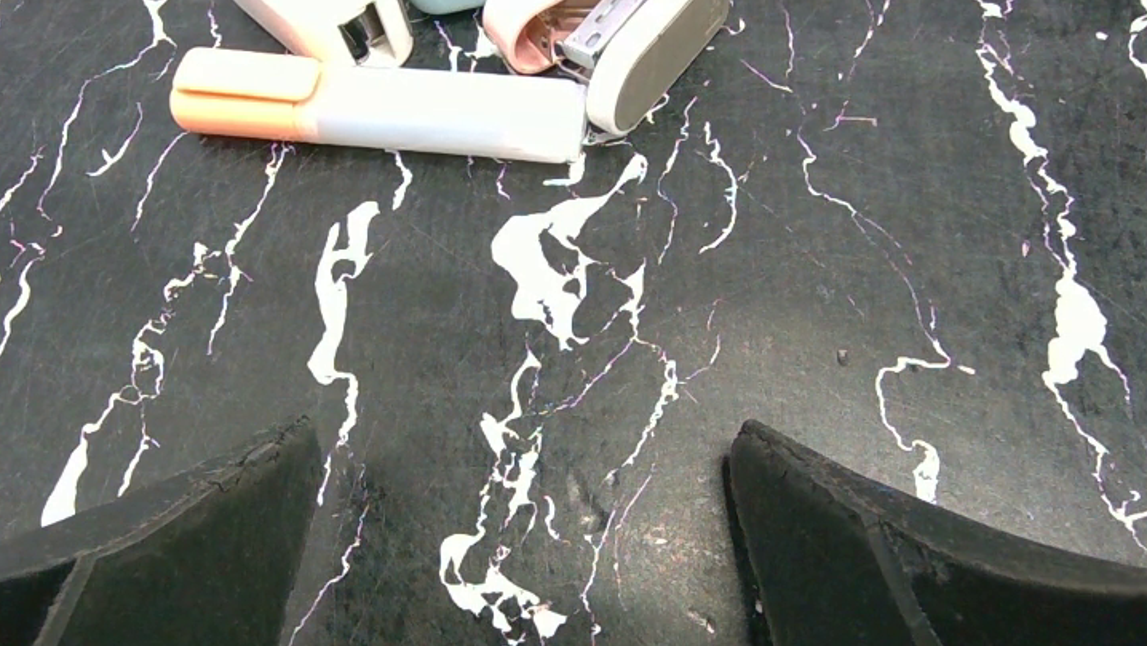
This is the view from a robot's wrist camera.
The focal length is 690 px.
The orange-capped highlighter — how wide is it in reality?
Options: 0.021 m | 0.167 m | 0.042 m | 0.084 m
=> 0.021 m
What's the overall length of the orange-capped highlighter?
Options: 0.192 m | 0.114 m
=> 0.114 m
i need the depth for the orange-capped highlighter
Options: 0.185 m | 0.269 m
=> 0.185 m
